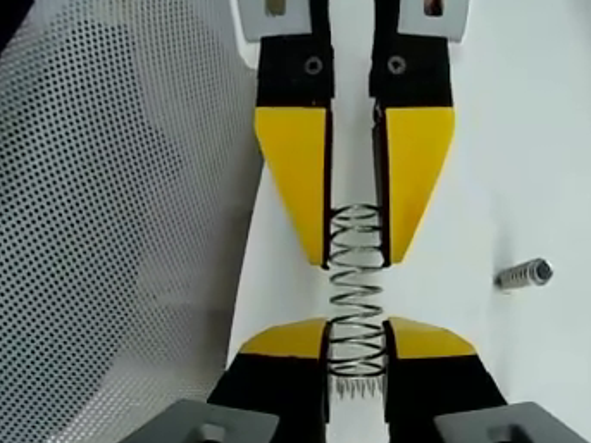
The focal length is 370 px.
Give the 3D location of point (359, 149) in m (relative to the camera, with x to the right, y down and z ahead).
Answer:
(0.045, -0.051, 0.252)

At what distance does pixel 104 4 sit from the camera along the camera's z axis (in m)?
0.161

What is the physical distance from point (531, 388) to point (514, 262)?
0.091m

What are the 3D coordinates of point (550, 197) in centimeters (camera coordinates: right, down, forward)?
(18.5, -1.1, 22.0)

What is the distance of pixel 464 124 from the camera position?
0.802ft

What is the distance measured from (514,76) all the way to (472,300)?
0.190m

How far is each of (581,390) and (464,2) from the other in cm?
26.0

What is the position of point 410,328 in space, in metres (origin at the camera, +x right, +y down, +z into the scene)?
(0.033, 0.033, 0.102)

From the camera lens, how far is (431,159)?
9.7 cm

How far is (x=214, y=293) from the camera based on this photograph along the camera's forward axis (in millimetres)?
285

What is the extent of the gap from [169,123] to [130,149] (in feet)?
0.117

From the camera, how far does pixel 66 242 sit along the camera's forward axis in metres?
0.183

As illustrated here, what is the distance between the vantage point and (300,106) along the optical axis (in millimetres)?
101

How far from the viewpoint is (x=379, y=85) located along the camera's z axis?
97 mm

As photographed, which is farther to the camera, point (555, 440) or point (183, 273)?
point (183, 273)

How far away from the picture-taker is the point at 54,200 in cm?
17.4

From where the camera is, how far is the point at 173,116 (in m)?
0.233

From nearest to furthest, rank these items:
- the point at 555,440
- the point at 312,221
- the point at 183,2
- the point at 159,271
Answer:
1. the point at 555,440
2. the point at 312,221
3. the point at 183,2
4. the point at 159,271

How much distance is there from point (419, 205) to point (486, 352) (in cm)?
16.2

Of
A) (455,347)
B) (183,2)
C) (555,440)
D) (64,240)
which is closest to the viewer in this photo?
(555,440)

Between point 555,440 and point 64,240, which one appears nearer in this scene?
point 555,440

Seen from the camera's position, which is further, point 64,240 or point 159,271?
point 159,271

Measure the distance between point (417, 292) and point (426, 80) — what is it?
0.158 meters
